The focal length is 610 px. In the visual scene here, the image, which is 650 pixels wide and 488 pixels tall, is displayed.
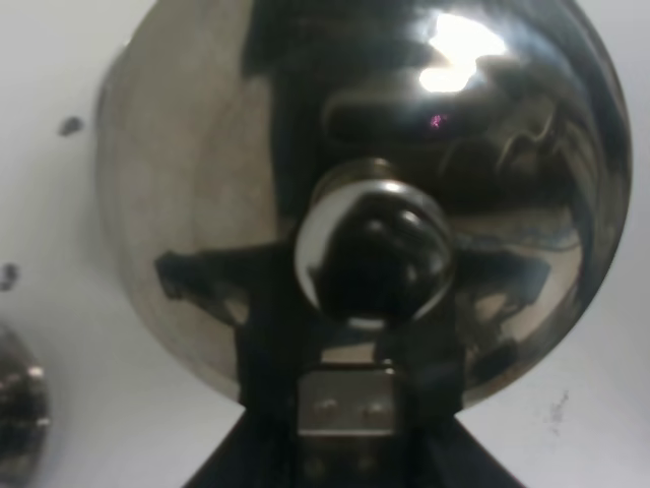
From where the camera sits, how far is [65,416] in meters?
0.267

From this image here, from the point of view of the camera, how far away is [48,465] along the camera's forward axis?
263 mm

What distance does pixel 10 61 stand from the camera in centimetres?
29.8

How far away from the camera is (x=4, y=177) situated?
0.946 feet

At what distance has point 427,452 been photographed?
8.7 centimetres

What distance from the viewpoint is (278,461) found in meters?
0.086

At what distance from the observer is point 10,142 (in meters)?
0.291

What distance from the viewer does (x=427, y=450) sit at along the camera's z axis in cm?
8.8
